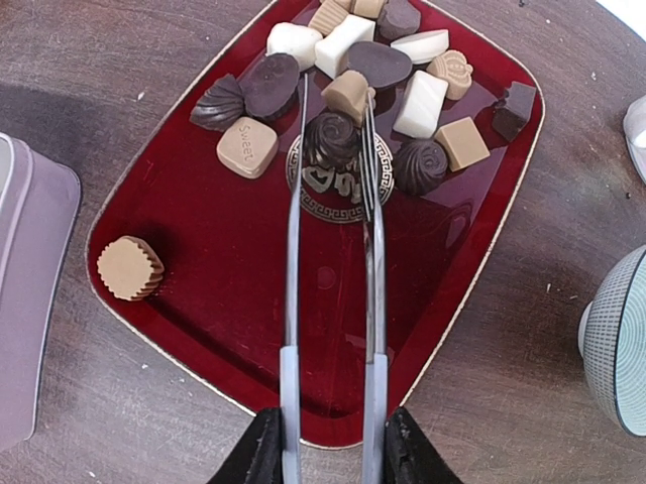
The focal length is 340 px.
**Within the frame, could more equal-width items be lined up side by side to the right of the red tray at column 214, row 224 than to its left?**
yes

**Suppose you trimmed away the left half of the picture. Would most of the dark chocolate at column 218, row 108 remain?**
no

